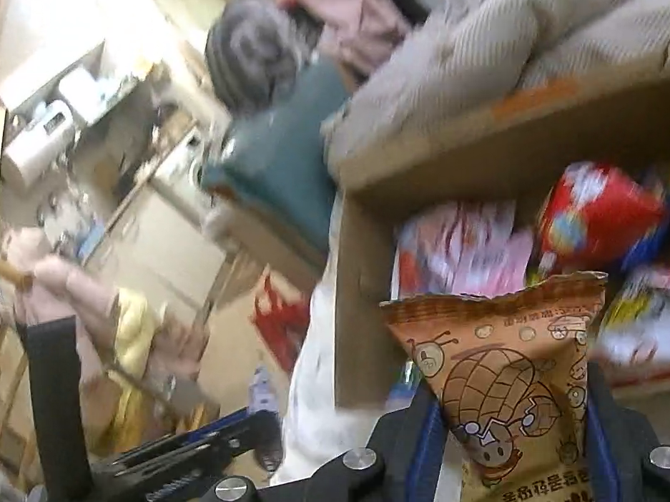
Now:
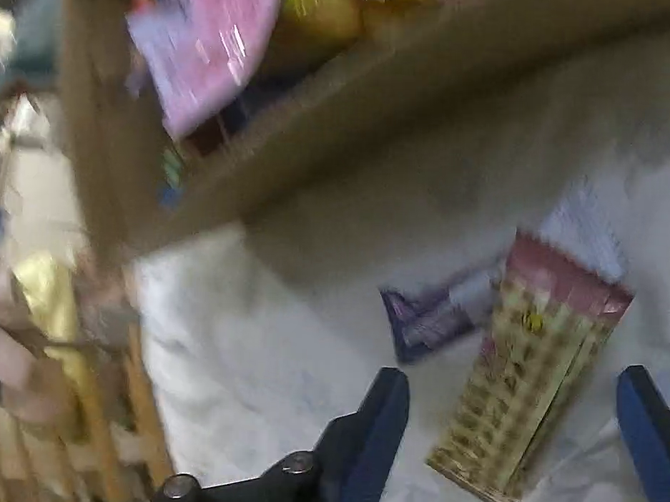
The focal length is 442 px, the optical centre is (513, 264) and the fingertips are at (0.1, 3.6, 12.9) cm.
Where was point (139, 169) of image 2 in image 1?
[376, 357]
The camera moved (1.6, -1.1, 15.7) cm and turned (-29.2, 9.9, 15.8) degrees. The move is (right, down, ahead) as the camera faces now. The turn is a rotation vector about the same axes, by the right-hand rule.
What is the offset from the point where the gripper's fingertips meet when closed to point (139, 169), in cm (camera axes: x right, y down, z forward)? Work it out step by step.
In image 1: (376, 357)
Lens distortion: too large to triangulate
Estimated depth ≈ 15.5 cm
Right of the camera ≈ -18.4 cm
Down from the camera ≈ -4.7 cm
Offset = (right, down, depth) − fingertips = (-18.4, -4.7, 15.5) − (0.1, 3.6, 12.9) = (-18.5, -8.3, 2.6) cm
Between the fingers? no
